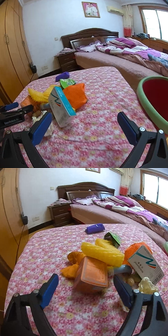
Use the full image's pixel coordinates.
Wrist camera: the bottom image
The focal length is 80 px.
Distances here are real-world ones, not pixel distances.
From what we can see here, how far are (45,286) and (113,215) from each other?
1.058 meters

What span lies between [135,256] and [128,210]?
1.013 meters

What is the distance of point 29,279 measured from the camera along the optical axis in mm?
156

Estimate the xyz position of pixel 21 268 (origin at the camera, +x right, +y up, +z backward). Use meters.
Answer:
(-0.188, -0.048, -0.181)

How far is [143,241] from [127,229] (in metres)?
0.103

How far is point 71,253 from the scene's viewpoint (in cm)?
18.6

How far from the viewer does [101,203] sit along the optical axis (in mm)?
1357

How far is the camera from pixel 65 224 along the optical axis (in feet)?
5.644

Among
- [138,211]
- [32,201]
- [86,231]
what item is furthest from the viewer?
[32,201]

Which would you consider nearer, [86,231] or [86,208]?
[86,231]

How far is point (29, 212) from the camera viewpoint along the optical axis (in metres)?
1.337

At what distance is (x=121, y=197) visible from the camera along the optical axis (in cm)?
127.1

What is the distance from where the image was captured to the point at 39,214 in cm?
151.3

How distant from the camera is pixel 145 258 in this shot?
121mm

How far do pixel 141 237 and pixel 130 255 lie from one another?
7.73 inches

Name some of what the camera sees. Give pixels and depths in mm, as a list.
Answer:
- orange rectangular cardboard box (93, 275): 113 mm
- pink floral cloth (56, 248): 243 mm

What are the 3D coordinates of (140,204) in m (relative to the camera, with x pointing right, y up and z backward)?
(2.077, 1.776, -1.971)

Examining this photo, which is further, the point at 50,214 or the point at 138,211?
the point at 50,214
